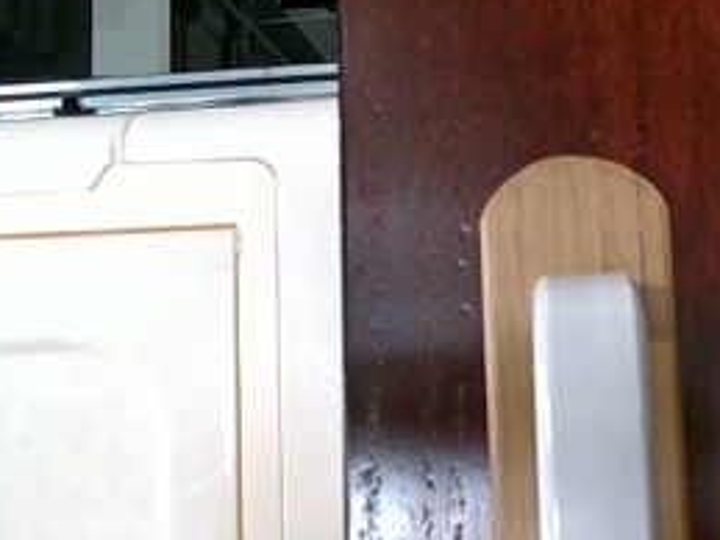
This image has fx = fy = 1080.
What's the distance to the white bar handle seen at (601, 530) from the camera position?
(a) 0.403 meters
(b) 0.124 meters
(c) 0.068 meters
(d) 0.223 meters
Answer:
(b)
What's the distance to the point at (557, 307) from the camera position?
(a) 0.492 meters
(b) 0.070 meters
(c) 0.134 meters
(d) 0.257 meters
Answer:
(c)
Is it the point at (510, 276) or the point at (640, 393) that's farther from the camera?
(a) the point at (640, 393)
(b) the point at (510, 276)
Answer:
(b)
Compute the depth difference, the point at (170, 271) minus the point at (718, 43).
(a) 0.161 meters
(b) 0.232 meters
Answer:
(a)
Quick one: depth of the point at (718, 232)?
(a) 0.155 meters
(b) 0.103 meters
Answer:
(a)
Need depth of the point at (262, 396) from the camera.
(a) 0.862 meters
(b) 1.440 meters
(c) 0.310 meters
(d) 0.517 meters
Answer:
(c)
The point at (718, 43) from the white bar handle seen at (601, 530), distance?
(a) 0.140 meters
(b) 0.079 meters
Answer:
(b)
